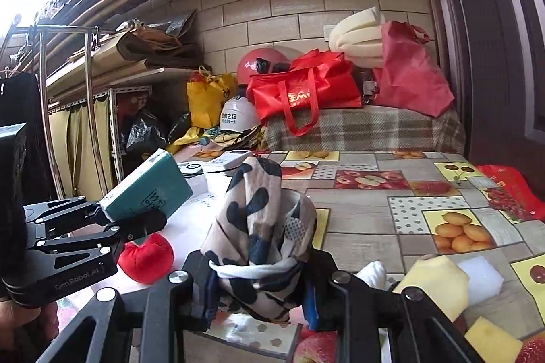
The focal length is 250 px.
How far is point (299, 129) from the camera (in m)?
0.858
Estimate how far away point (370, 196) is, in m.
0.425
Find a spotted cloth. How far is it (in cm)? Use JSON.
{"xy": [256, 244], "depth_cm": 8.2}
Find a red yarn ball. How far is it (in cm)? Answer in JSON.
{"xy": [146, 262], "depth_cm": 22.6}
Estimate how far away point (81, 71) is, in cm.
87.7
